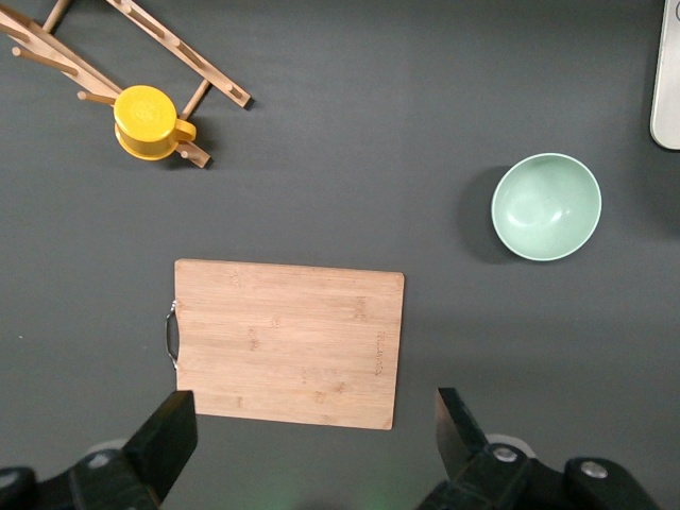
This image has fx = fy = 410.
Prompt: Identify whichever of pixel (x=165, y=482) and pixel (x=574, y=380) lies farther from the camera.
Response: Pixel (x=574, y=380)

Prompt: Now find how far pixel (x=0, y=328) is from pixel (x=400, y=243). Roughly is fine. Write numbers in words.
Response: Sixty-three centimetres

Prompt: Would you say pixel (x=186, y=357) lies more than 120 centimetres from where the camera is? Return a boolean.
Response: False

